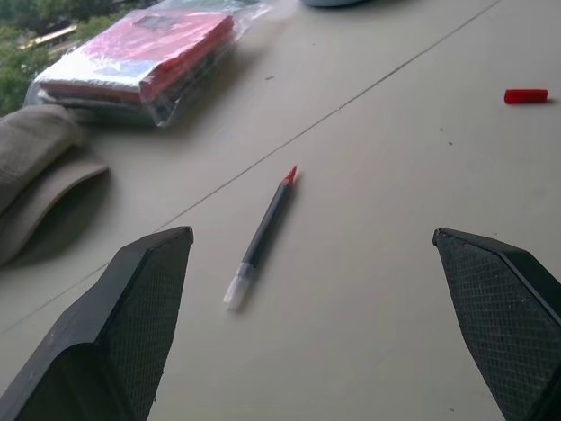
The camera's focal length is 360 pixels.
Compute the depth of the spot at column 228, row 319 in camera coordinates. 21.5 cm.
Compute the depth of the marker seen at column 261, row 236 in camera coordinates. 24.3 cm.
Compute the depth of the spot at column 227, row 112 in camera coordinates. 36.8 cm.
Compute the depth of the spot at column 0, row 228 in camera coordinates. 27.4 cm.
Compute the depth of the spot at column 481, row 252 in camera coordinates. 8.1 cm.
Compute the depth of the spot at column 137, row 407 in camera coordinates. 6.6 cm.
